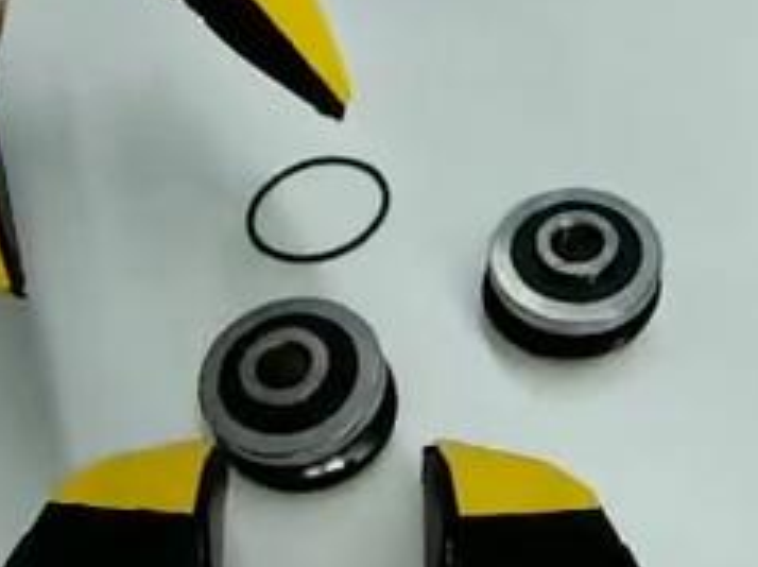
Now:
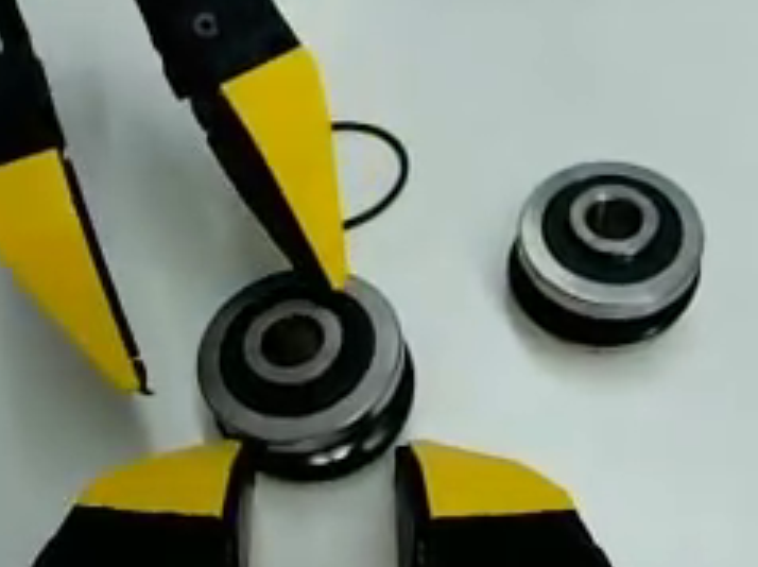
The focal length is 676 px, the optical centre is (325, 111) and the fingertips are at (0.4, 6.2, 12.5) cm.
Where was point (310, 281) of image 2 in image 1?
[298, 310]
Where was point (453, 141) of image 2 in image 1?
[430, 172]
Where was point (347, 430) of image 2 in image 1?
[337, 443]
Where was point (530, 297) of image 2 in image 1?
[502, 317]
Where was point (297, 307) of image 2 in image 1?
[288, 334]
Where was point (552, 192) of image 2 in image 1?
[520, 220]
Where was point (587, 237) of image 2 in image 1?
[553, 260]
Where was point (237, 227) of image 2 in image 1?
[228, 263]
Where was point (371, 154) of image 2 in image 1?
[353, 188]
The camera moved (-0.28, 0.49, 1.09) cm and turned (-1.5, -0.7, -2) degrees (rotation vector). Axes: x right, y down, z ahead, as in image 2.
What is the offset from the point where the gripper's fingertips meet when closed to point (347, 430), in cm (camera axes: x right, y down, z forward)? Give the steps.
Match in image 1: (337, 443)
Lens distortion: too large to triangulate
Depth by eye ≈ 11.4 cm
Right of the camera ≈ 0.4 cm
Down from the camera ≈ 5.8 cm
Offset = (right, down, depth) − fingertips = (0.4, 5.8, 11.4) − (0.4, 6.2, 12.5) = (0.0, -0.4, -1.1) cm
Would closing now pinch that exact spot? yes
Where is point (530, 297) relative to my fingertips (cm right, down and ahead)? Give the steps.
Match in image 1: (502, 317)
Lens distortion: significant, but it mostly cancels in the depth
Corrected for the turn = (502, 317) rotated by (1.5, 0.7, 2) degrees = (502, 305)
Disparity in x = 502 − 530 = -28 px
Pixels from centre = 502 − 325 = 177 px
Depth = (focal length × move right − pixels from centre × move ahead) ÷ disparity = (676 × (-0.28) − 177 × 1.09) ÷ (-28) = (-189.28 − 192.93) ÷ (-28) = -382.21 ÷ (-28) = 13.7 cm
Right of the camera ≈ 4.4 cm
Down from the camera ≈ 4.0 cm
Offset = (right, down, depth) − fingertips = (4.4, 4.0, 13.7) − (0.4, 6.2, 12.5) = (4.0, -2.2, 1.2) cm
Would closing now pinch that exact spot? no
